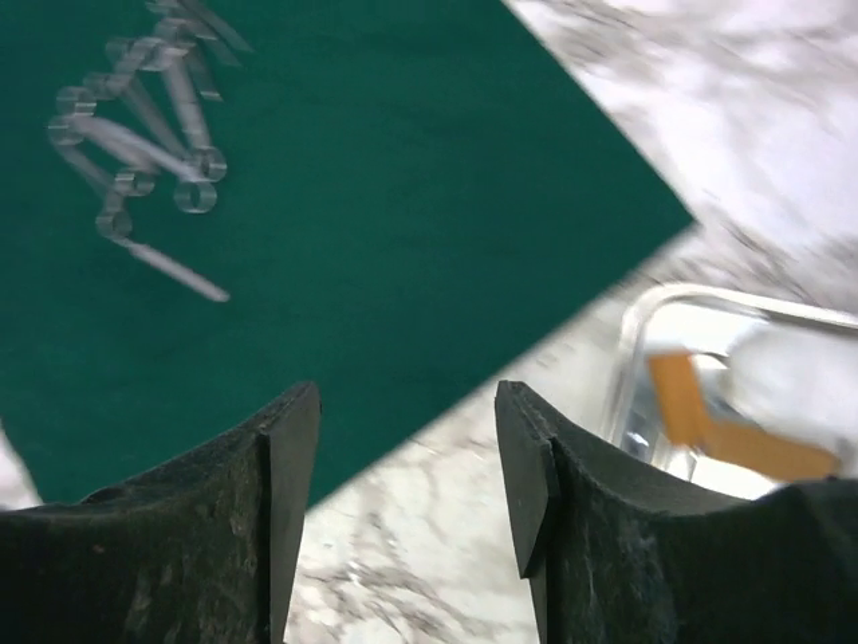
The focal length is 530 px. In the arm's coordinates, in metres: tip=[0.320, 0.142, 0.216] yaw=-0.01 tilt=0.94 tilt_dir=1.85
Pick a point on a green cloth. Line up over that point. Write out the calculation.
Green cloth: pixel (431, 195)
Going straight down, the gripper lands at: (530, 354)
Gap right in the image ≈ -0.066 m
Gap up in the image ≈ 0.107 m
Image right, in the arm's axes = (cos(yaw), sin(yaw)) = (cos(-0.01), sin(-0.01)) = (1.000, -0.010)
Image up, in the arm's axes = (-sin(yaw), cos(yaw)) = (0.010, 1.000)
Move = gap right · image right + gap up · image up = -0.066 · (1.000, -0.010) + 0.107 · (0.010, 1.000) = (-0.065, 0.108) m
Target = tip + move = (0.320, 0.142) + (-0.065, 0.108) = (0.255, 0.250) m
Distance to move = √((-0.065)² + 0.108²) = 0.126 m
Lined up before moving (within 0.02 m)? 0.126 ≥ 0.02, so no
